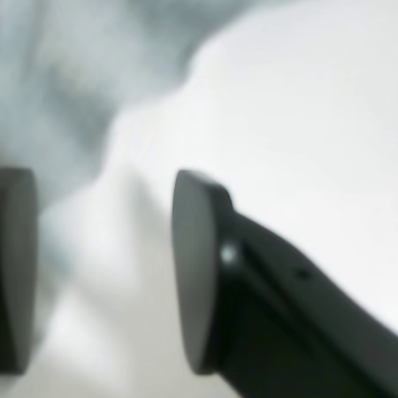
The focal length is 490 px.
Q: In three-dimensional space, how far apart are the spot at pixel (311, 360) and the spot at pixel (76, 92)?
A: ~116 mm
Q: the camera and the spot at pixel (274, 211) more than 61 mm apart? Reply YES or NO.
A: YES
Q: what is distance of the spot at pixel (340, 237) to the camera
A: Roughly 149 mm from the viewpoint.
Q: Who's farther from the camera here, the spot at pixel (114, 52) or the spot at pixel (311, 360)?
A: The spot at pixel (114, 52), it's more distant.
